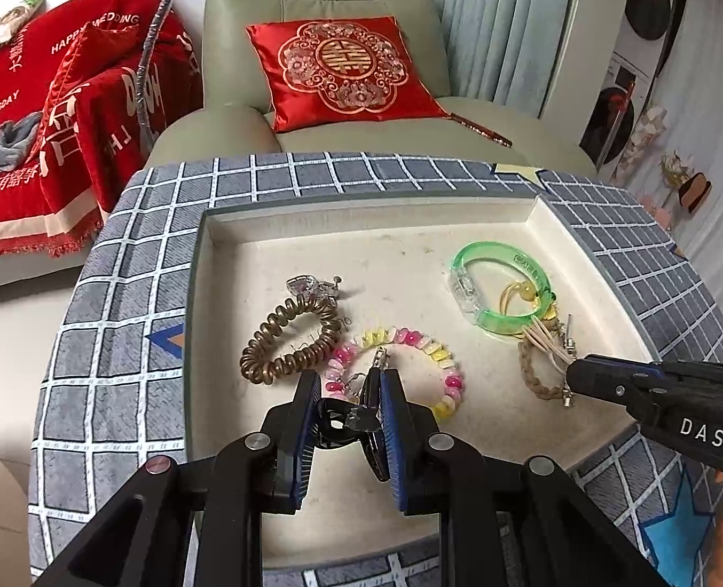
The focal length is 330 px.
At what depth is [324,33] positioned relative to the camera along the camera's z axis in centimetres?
61.5

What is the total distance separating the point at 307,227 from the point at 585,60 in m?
1.131

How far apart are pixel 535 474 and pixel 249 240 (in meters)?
0.222

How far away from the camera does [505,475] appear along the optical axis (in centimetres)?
6.7

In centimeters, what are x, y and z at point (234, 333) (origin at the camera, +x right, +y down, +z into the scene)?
(-7.3, 2.3, 18.1)

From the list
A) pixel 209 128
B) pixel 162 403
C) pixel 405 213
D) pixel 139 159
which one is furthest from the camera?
pixel 139 159

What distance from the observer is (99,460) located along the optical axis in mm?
121

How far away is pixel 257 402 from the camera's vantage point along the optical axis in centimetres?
15.6

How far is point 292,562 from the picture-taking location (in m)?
0.109

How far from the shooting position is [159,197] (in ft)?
0.870

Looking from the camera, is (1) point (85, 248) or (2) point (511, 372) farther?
(1) point (85, 248)

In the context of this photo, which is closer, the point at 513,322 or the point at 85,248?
the point at 513,322

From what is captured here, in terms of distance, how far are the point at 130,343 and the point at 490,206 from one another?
0.297 m

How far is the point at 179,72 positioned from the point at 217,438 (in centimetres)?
121.6

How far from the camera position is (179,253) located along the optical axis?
0.730 feet

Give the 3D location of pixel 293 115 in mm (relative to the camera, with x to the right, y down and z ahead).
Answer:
(-141, -375, 611)

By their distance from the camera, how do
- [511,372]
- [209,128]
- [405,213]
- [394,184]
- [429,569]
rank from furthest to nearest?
1. [209,128]
2. [394,184]
3. [405,213]
4. [511,372]
5. [429,569]

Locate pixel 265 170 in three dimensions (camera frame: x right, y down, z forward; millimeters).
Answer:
(-96, -124, 305)

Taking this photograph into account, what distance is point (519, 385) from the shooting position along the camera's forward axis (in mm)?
178

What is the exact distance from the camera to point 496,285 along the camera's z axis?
229mm

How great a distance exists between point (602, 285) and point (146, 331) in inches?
13.17

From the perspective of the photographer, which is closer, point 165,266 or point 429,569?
point 429,569

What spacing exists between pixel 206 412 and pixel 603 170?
2.100 metres
